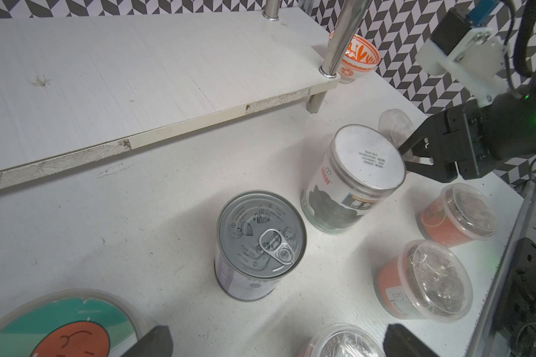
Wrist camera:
fingertips → the picture-lidded jar located at (42, 338): 118 millimeters.
